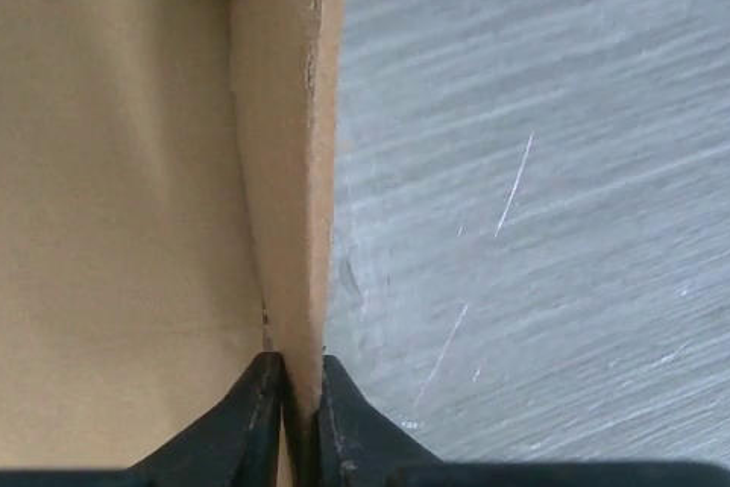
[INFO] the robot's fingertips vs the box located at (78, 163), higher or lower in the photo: Lower.
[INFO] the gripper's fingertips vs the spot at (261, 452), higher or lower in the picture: Higher.
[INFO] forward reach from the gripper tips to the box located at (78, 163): 3 cm.
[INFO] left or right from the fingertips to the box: Left.
